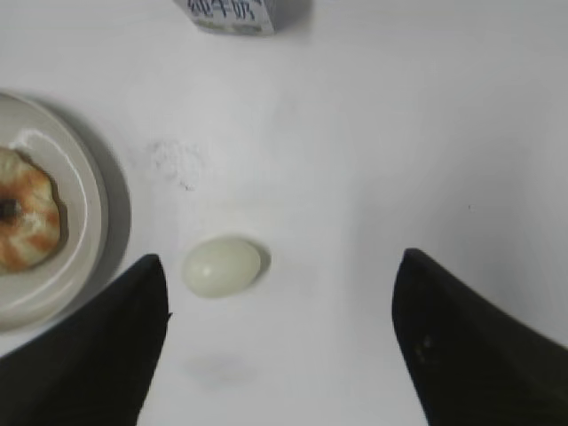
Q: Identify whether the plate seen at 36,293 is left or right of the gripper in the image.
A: left
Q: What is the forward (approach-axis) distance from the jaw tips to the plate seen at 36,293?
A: ~8.1 inches
